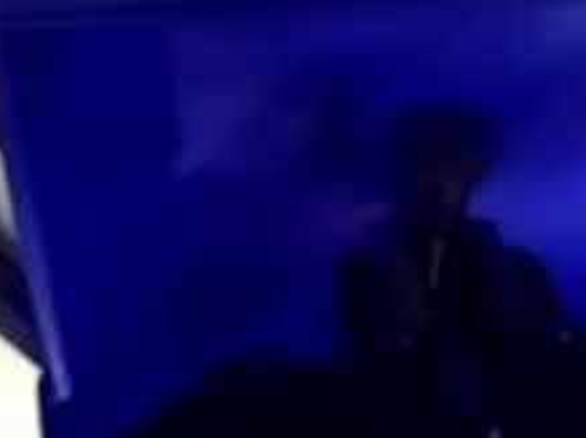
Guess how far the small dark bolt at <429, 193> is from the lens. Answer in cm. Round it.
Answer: Approximately 19 centimeters.
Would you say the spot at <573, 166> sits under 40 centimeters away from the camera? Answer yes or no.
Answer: yes
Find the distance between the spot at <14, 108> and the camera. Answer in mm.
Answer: It's roughly 163 millimeters from the lens.
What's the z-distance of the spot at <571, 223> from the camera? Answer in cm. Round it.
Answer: 21 centimeters, roughly.
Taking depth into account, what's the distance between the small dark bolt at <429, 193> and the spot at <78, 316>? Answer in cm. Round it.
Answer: 7 centimeters or so.
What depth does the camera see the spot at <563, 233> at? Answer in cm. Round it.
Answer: Its depth is about 21 centimeters.
